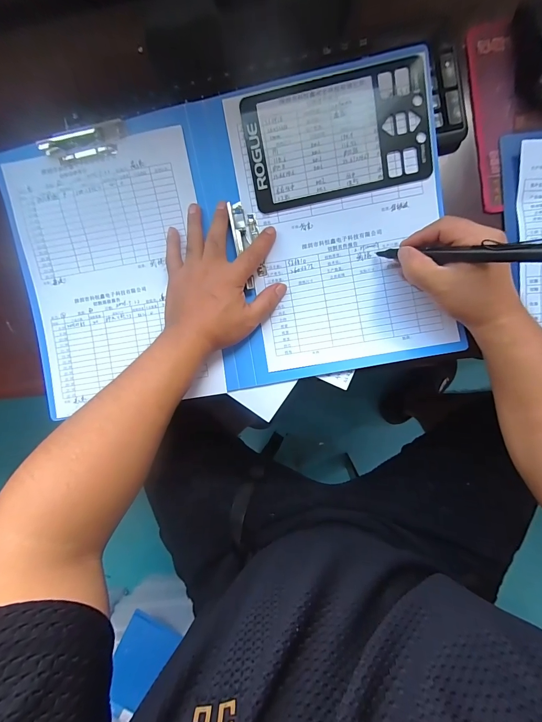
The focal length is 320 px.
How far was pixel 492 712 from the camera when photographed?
178 millimetres

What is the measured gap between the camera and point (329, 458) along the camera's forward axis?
0.982 m

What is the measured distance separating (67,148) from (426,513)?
24.54 inches

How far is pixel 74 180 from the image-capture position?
0.364 m

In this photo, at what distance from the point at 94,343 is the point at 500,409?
1.476 feet

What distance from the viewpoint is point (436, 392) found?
900 millimetres

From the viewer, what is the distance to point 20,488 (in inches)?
8.31

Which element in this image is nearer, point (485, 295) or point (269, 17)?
point (485, 295)

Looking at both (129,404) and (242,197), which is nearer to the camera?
(129,404)

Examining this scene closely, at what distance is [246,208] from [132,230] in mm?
134

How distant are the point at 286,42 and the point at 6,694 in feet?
1.850

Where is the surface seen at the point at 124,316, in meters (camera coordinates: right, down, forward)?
(-0.175, -0.053, 0.384)

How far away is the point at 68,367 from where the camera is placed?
387mm

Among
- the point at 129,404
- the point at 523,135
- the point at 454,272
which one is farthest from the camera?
the point at 523,135

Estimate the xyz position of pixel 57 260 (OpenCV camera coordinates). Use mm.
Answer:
(-252, -119, 381)

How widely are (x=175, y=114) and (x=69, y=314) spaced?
0.253 metres

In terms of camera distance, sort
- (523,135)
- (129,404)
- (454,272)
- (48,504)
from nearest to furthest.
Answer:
(48,504)
(129,404)
(454,272)
(523,135)

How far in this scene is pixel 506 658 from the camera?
20.1 cm

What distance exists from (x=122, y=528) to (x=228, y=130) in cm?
114.3

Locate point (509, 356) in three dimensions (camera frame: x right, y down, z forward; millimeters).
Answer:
(217, -4, 292)

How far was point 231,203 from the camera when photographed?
364 mm

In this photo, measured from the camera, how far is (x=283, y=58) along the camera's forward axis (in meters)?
0.353
